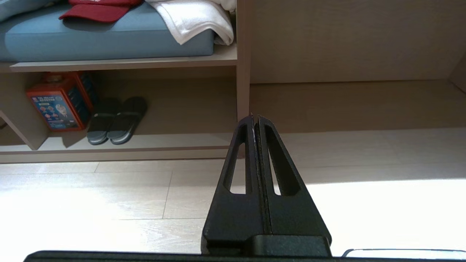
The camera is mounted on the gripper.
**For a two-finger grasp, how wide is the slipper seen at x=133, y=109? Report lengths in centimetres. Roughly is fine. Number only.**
10

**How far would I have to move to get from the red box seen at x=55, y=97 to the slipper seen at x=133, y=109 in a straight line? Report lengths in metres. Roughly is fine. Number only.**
0.27

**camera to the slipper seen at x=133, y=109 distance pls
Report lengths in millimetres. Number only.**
1026

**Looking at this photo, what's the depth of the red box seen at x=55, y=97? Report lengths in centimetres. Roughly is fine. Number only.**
88

